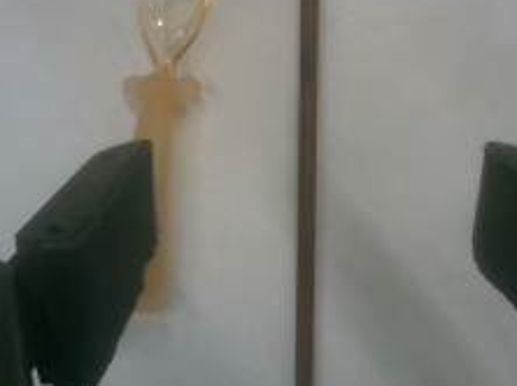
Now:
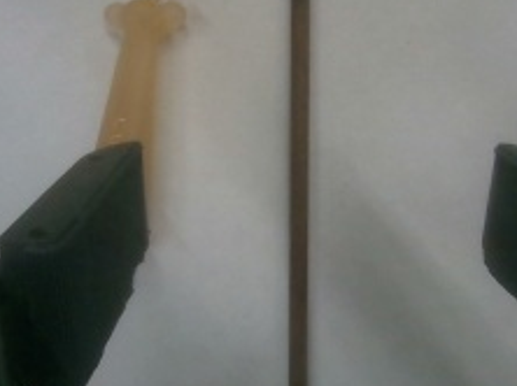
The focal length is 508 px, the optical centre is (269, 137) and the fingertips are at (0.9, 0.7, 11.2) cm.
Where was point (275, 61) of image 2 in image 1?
[285, 132]
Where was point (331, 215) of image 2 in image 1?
[338, 266]
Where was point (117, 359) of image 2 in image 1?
out of view
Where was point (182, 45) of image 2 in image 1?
[196, 117]
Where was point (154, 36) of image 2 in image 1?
[170, 106]
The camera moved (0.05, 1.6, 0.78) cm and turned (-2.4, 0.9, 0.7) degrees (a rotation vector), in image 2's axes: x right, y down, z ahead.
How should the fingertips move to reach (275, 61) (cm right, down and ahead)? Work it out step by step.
In image 1: (285, 132)
Lens distortion: small
Without the rotation = (285, 132) rotated by (2.4, -0.9, -0.7) degrees = (277, 111)
Disparity in y = 111 - 61 = 50 px
Pixels from centre = 111 - 137 = -26 px
Depth = (focal length · move down - pixels from centre · move ahead) / disparity = (508 · 1.6 - (-26) · 0.78) / 50 = (812.8 - (-20.28)) / 50 = 833.08 / 50 = 16.7 cm
Right of the camera = (x - centre x) · depth / focal length = (275 - 269) · 16.7 / 508 = 0.2 cm
Down from the camera = (y - centre y) · depth / focal length = (61 - 137) · 16.7 / 508 = -2.5 cm
Offset = (right, down, depth) - fingertips = (0.2, -2.5, 16.7) - (0.9, 0.7, 11.2) = (-0.7, -3.2, 5.5) cm
Between the fingers? no
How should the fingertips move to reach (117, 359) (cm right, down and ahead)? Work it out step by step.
In image 1: out of view, so can't triangulate
Depth by eye ≈ 14.9 cm
Right of the camera = (x - centre x) · depth / focal length = (117 - 269) · 14.9 / 508 = -4.5 cm
Down from the camera = (y - centre y) · depth / focal length = (359 - 137) · 14.9 / 508 = 6.5 cm
Offset = (right, down, depth) - fingertips = (-4.5, 6.5, 14.9) - (0.9, 0.7, 11.2) = (-5.4, 5.8, 3.7) cm
Between the fingers? no
